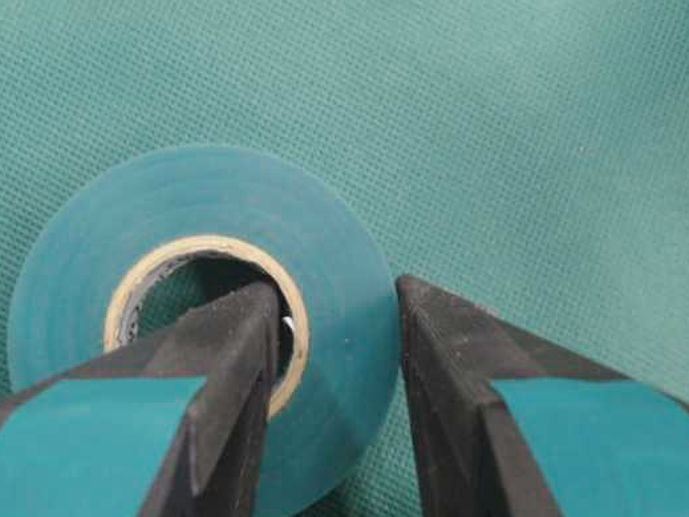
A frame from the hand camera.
Prompt: Which one is closer up, the spot at (394, 513) or the spot at (251, 314)?
Response: Should be the spot at (251, 314).

Prompt: Say the depth of the spot at (388, 364). A rough figure will do.
Response: Roughly 0.15 meters.

Prompt: Length of the straight line joining the spot at (43, 263) and the spot at (388, 364)? A rough figure will do.
Response: Estimated: 0.06 meters.

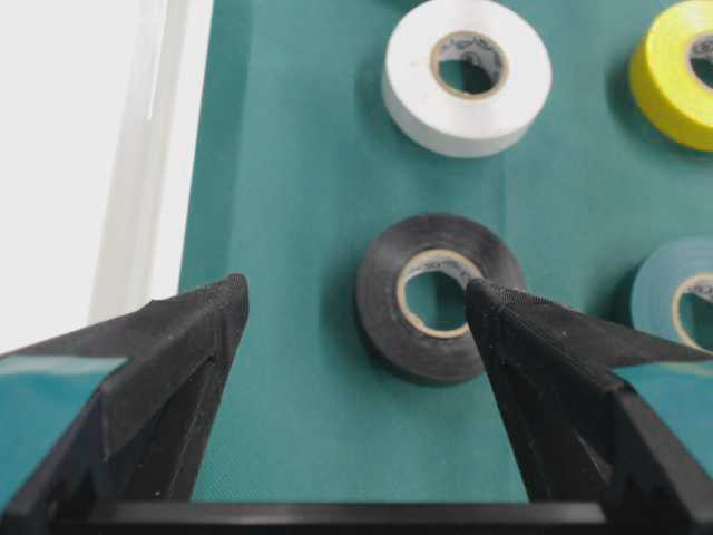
Prompt: Which one is closer up, the spot at (431, 144) or the spot at (537, 466)?
Response: Should be the spot at (537, 466).

Prompt: Say the depth of the spot at (369, 469). A rough figure will do.
Response: Roughly 0.27 meters.

Prompt: Length of the straight line joining the spot at (105, 475) and the spot at (431, 144)? A rough figure will do.
Response: Estimated: 0.25 meters.

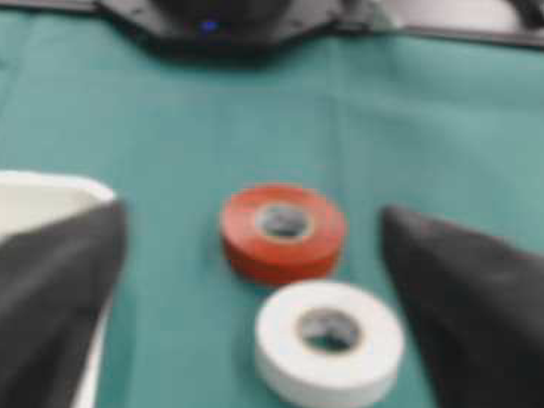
Prompt: Say the depth of the spot at (497, 37). A rough figure will do.
Response: Roughly 0.81 meters.

Prompt: Length of the straight line joining the spot at (522, 166) and the spot at (103, 45)? A rough figure will do.
Response: Estimated: 0.33 meters.

